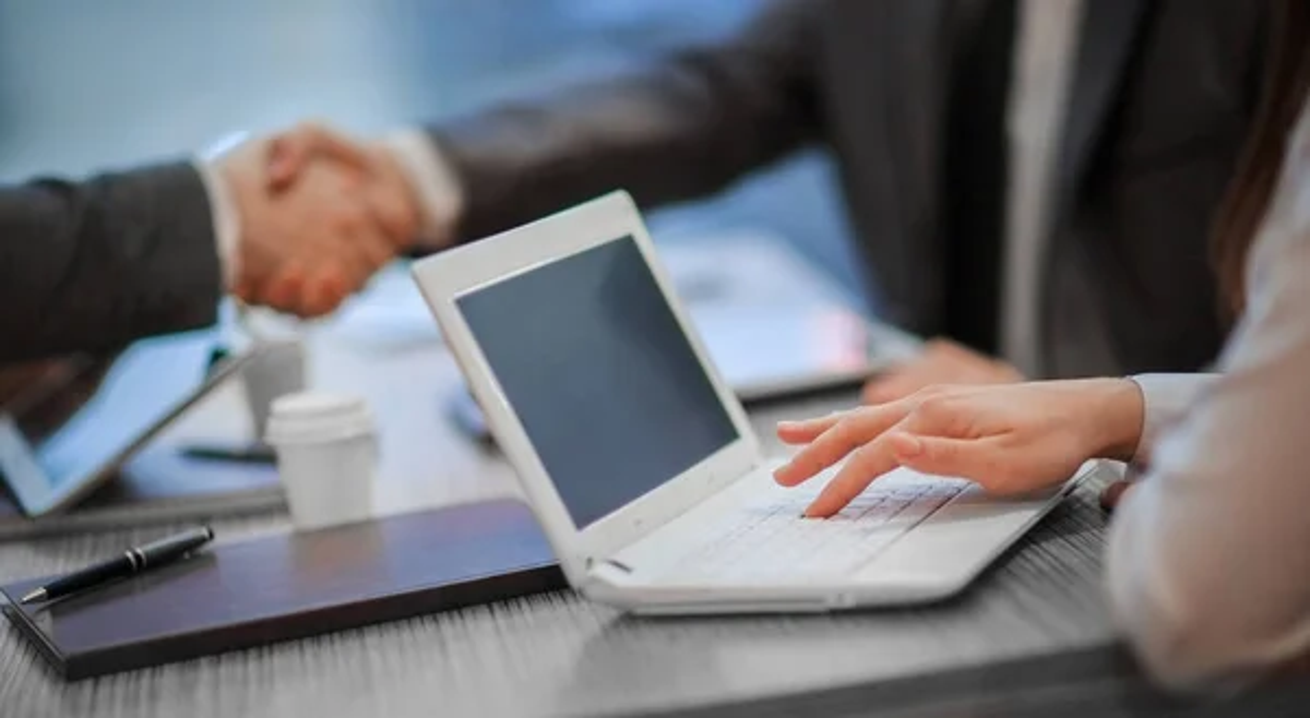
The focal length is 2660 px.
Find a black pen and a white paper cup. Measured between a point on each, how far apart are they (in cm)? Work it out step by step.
Black pen: pixel (125, 564), depth ≈ 165.7 cm
White paper cup: pixel (324, 457), depth ≈ 176.7 cm
Gap across the image ≈ 12.7 cm
Depth gap = 176.7 - 165.7 = 11.0 cm
Total distance = sqrt(gap across the image^2 + depth gap^2) = sqrt(12.7^2 + 11.0^2) = 16.8 cm
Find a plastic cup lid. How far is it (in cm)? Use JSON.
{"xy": [317, 417], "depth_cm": 178.2}
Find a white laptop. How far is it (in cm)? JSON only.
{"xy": [677, 441], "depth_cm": 166.9}
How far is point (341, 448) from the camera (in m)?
1.774
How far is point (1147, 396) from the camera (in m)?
1.643
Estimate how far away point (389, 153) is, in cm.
239.8
